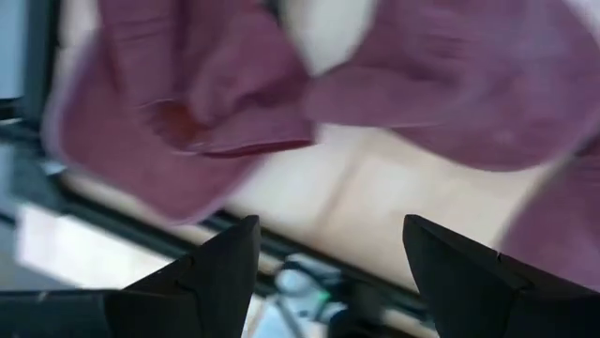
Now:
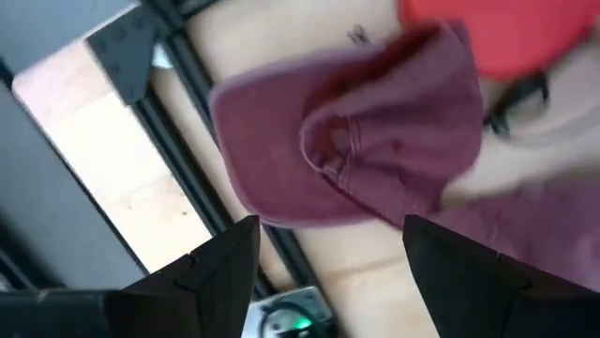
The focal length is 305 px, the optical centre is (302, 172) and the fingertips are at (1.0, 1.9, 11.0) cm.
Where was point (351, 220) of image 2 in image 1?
[245, 170]
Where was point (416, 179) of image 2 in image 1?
[270, 91]
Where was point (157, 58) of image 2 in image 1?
[49, 170]
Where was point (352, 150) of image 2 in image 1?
[200, 116]
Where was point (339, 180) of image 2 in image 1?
[211, 147]
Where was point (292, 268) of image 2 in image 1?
[268, 252]
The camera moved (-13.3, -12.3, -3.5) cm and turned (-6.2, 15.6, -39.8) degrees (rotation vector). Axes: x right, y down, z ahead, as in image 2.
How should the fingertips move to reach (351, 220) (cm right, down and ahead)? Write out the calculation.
Same point in image 1: (245, 170)
Lens distortion: small
With the camera's turn undone = (245, 170) rotated by (6.2, -15.6, 39.8) degrees = (186, 68)
Disparity in x = 186 - 351 = -165 px
Pixels from centre = 186 - 302 = -116 px
Depth = (focal length * move right - pixels from centre * move ahead) / disparity = (305 * (-13.3) - (-116) * (-3.5)) / (-165) = (-4056.5 - 406) / (-165) = -4462.5 / (-165) = 27.0 cm
Right of the camera = (x - centre x) * depth / focal length = (351 - 302) * 27.0 / 305 = 4.3 cm
Down from the camera = (y - centre y) * depth / focal length = (220 - 172) * 27.0 / 305 = 4.2 cm
Offset = (right, down, depth) - fingertips = (4.3, 4.2, 27.0) - (1.0, 1.9, 11.0) = (3.3, 2.3, 16.0) cm
If I closed now, would that point be between the fingertips? no
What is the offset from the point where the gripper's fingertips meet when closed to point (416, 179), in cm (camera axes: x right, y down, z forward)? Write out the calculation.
Same point in image 1: (270, 91)
Lens distortion: small
With the camera's turn undone = (270, 91) rotated by (6.2, -15.6, 39.8) degrees = (263, 22)
Disparity in y = 22 - 179 = -157 px
Pixels from centre = 22 - 172 = -150 px
Depth = (focal length * move down - pixels from centre * move ahead) / disparity = (305 * (-12.3) - (-150) * (-3.5)) / (-157) = (-3751.5 - 525) / (-157) = -4276.5 / (-157) = 27.2 cm
Right of the camera = (x - centre x) * depth / focal length = (416 - 302) * 27.2 / 305 = 10.2 cm
Down from the camera = (y - centre y) * depth / focal length = (179 - 172) * 27.2 / 305 = 0.6 cm
Offset = (right, down, depth) - fingertips = (10.2, 0.6, 27.2) - (1.0, 1.9, 11.0) = (9.2, -1.3, 16.2) cm
If I closed now, would that point be between the fingertips? no
